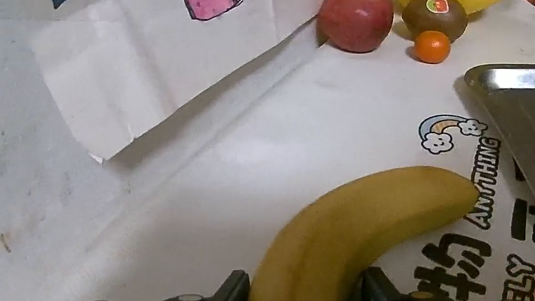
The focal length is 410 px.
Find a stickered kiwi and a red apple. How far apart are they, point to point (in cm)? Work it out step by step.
Stickered kiwi: at (435, 14), depth ≈ 35.7 cm
Red apple: at (356, 18), depth ≈ 34.2 cm
Offset across the image ≈ 8.2 cm
Depth offset = 35.7 - 34.2 = 1.5 cm
Straight-line distance = sqrt(offset across the image^2 + depth offset^2) = sqrt(8.2^2 + 1.5^2) = 8.3 cm
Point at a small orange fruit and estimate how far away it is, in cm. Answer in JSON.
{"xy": [429, 47], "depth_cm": 34.1}
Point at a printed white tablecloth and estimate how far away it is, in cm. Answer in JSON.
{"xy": [329, 106], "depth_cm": 29.3}
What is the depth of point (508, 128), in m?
0.24
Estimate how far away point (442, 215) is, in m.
0.18
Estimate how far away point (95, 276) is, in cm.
17.8
